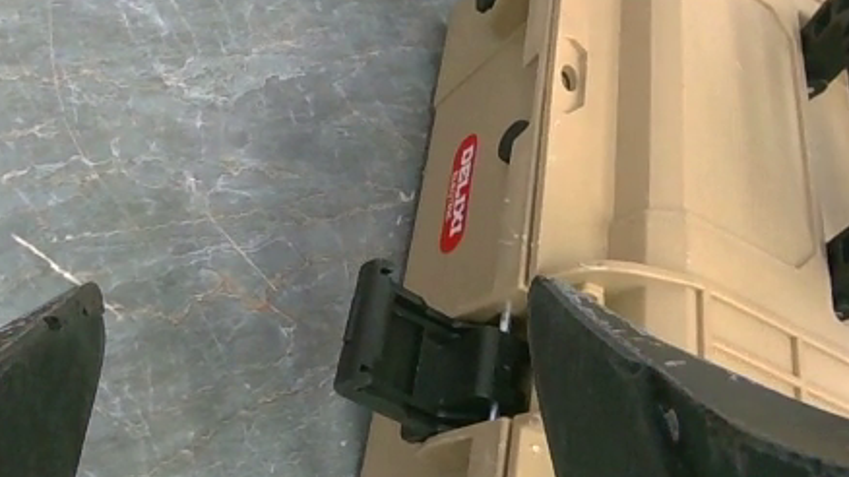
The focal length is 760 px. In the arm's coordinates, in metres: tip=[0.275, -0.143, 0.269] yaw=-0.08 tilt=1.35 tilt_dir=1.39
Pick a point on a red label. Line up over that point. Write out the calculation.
Red label: at (466, 156)
Spot straight below the gripper: (85, 467)
Error right in the image ≈ 0.161 m
Error up in the image ≈ 0.157 m
Image right, in the arm's axes = (cos(yaw), sin(yaw)) = (cos(-0.08), sin(-0.08)) = (0.997, -0.080)
Image up, in the arm's axes = (-sin(yaw), cos(yaw)) = (0.080, 0.997)
Move = error right · image right + error up · image up = 0.161 · (0.997, -0.080) + 0.157 · (0.080, 0.997) = (0.173, 0.144) m
Target = tip + move = (0.275, -0.143) + (0.173, 0.144) = (0.448, 0.001) m
Length of the move = √(0.173² + 0.144²) = 0.225 m
Lined up to begin with (within 0.02 m)? 0.225 ≥ 0.02, so no
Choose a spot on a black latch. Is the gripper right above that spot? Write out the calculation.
Black latch: at (437, 373)
Spot straight below the gripper: (85, 467)
Error right in the image ≈ 0.102 m
Error up in the image ≈ 0.023 m
Image right, in the arm's axes = (cos(yaw), sin(yaw)) = (cos(-0.08), sin(-0.08)) = (0.997, -0.080)
Image up, in the arm's axes = (-sin(yaw), cos(yaw)) = (0.080, 0.997)
Move = error right · image right + error up · image up = 0.102 · (0.997, -0.080) + 0.023 · (0.080, 0.997) = (0.104, 0.015) m
Target = tip + move = (0.275, -0.143) + (0.104, 0.015) = (0.379, -0.128) m
Length of the move = √(0.104² + 0.015²) = 0.105 m
Lined up (within 0.02 m)? 0.105 ≥ 0.02, so no
